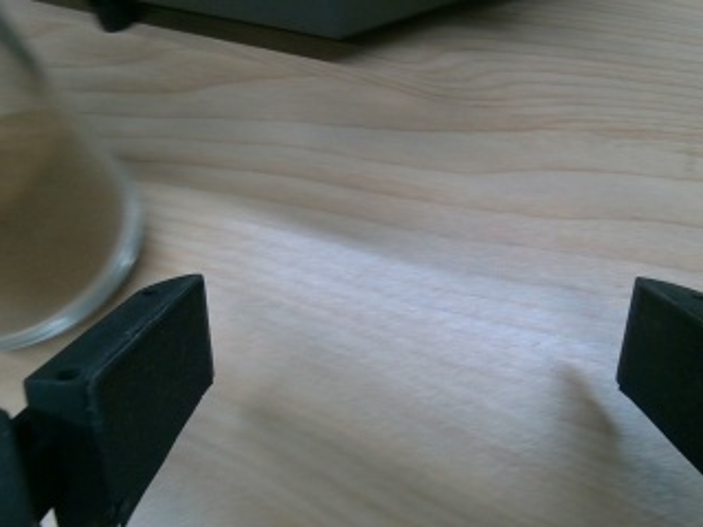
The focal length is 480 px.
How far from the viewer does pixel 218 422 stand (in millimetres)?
139

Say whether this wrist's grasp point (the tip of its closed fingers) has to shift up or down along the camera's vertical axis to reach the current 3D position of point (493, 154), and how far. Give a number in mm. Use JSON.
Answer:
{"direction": "up", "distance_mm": 48}

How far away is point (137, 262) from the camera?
0.171m

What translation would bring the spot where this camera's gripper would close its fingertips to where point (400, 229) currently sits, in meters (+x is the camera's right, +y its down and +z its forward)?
(0.003, -0.018, 0.055)

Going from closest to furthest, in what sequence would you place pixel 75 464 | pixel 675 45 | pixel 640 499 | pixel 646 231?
pixel 75 464
pixel 640 499
pixel 646 231
pixel 675 45

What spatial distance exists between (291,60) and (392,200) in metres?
0.093

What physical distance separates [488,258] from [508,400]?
47 millimetres

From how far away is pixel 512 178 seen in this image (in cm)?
17.3

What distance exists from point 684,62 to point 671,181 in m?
0.067

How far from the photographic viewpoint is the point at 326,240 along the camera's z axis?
16.7 centimetres

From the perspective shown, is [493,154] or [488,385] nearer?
[488,385]

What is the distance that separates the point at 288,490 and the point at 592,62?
202 millimetres

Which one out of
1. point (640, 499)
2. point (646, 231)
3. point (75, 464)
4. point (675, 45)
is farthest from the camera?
point (675, 45)

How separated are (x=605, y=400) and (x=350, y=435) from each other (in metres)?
0.072

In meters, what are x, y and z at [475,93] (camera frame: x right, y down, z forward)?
(0.052, -0.071, 0.196)

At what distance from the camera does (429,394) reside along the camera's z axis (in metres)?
0.137

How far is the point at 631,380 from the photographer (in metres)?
0.091

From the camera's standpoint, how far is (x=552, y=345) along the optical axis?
14.0 centimetres

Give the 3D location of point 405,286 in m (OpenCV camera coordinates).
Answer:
(0.018, 0.008, 0.155)

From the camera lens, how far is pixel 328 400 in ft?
0.456

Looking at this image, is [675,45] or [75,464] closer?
[75,464]

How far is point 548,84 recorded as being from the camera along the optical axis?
0.195 m

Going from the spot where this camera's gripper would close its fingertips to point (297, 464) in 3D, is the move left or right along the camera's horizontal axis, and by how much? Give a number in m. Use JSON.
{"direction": "left", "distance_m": 0.029}

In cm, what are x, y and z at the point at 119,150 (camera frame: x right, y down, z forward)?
(-9.6, -4.7, 20.1)

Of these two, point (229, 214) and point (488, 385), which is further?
point (229, 214)

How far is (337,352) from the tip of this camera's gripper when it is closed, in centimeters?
4.4

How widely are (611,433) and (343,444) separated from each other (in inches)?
2.87
